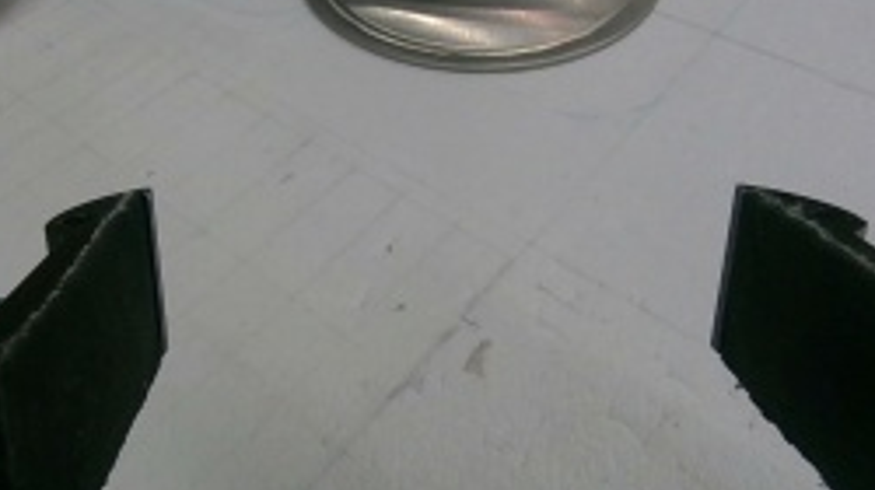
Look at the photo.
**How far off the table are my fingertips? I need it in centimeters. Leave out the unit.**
8

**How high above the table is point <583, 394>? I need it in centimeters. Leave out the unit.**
0

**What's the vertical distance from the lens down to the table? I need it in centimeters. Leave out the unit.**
17

